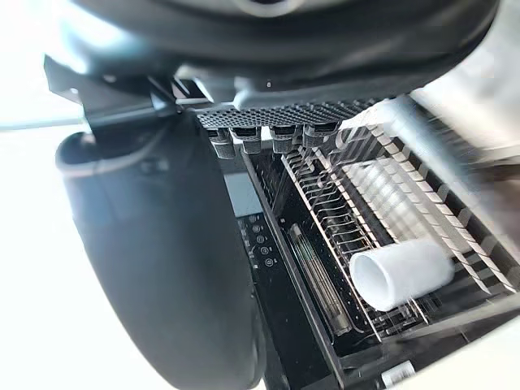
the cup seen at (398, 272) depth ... 0.34 m.
